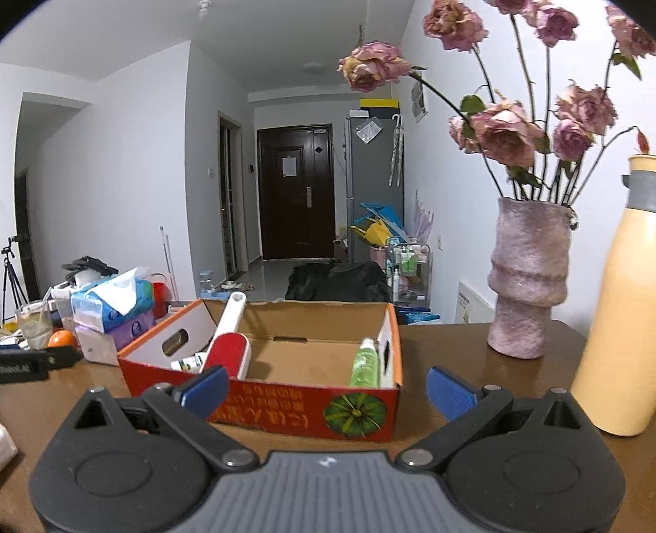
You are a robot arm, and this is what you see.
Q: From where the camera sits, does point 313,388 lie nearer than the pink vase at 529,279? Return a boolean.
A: True
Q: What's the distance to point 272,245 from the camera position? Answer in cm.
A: Somewhere near 472.9cm.
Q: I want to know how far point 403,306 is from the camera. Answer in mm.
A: Maybe 1966mm.
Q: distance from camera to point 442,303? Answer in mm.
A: 1673mm from the camera.
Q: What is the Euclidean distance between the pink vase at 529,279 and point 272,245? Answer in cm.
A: Estimated: 458.9cm.
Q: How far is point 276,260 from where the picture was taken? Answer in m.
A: The depth is 4.673m.
